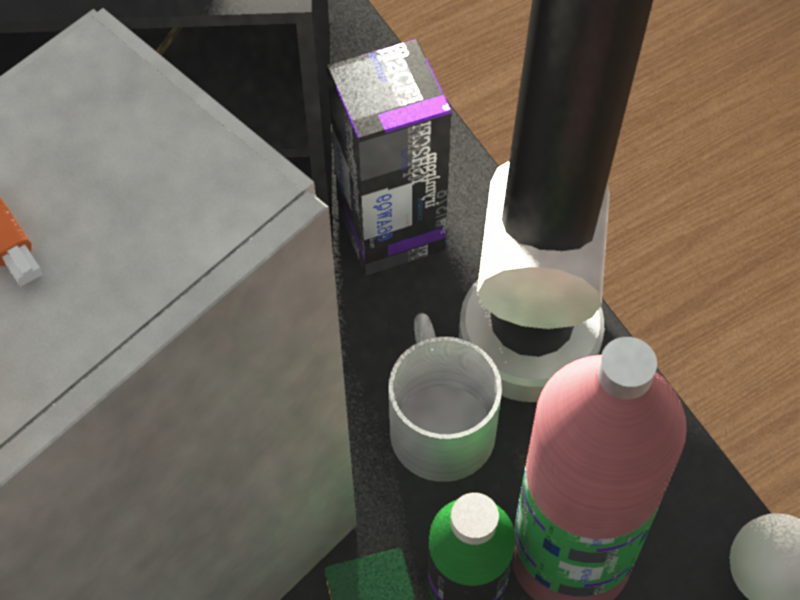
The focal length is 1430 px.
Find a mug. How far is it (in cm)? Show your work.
Location: (443, 404)
Opposite edges: (432, 480), (451, 337)
Apparent span = √((451 - 432)² + (480 - 337)²) = 144 px
Physical span ≈ 10.9 cm
Depth = focal length × physical span / apparent span = 1430 × 10.9 / 144 = 108.2 cm
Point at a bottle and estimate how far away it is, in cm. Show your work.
Location: (595, 473)
Opposite edges: (527, 457), (667, 484)
Apparent span = √((667 - 527)² + (484 - 457)²) = 143 px
Physical span ≈ 8.6 cm
Depth = focal length × physical span / apparent span = 1430 × 8.6 / 143 = 86.0 cm
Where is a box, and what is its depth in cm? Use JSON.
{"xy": [390, 154], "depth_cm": 101.9}
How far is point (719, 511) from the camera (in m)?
1.054
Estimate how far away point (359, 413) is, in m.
1.094
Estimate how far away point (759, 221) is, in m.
1.962
